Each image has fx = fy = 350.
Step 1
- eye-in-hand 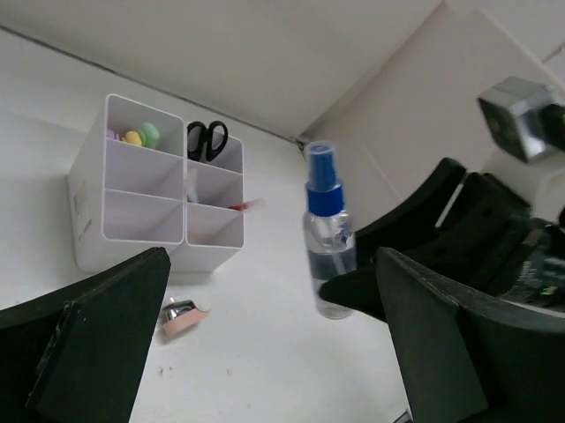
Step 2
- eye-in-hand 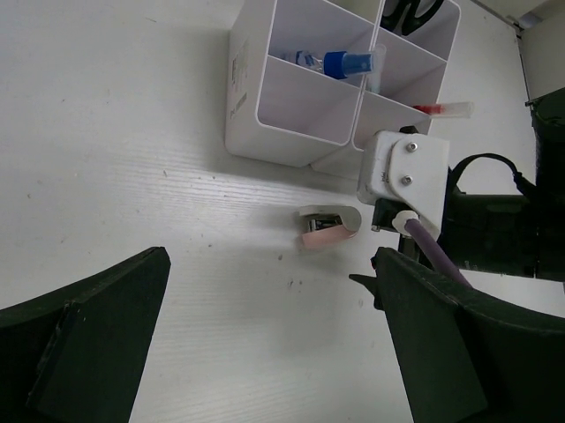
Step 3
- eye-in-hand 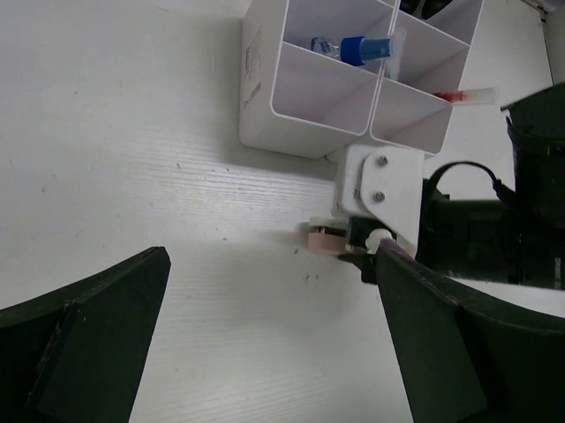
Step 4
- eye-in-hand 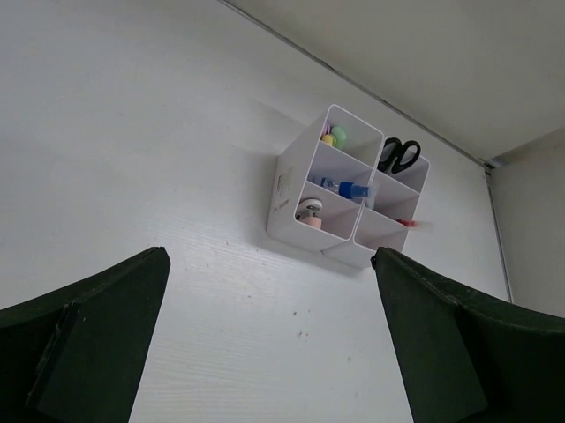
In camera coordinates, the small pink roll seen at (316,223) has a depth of 45.1 cm.
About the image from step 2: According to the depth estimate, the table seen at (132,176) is 28.2 cm from the camera.
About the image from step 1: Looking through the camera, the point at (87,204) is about 36.5 cm away.
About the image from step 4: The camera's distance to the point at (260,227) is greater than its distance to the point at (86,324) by 39.1 cm.
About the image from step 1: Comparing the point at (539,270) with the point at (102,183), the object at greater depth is the point at (102,183).
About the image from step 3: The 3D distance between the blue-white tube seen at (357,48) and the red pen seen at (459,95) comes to 11.8 cm.
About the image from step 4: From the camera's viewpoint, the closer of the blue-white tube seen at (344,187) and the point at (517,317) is the point at (517,317).
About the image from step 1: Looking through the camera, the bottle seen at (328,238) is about 20.9 cm away.
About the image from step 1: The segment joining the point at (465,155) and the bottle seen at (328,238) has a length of 70.6 cm.
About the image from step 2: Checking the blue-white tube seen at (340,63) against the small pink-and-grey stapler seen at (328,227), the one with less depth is the blue-white tube.
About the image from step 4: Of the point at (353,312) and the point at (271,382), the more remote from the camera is the point at (353,312).
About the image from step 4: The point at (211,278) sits 41.8 cm from the camera.
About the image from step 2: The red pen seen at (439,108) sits 33.2 cm from the camera.
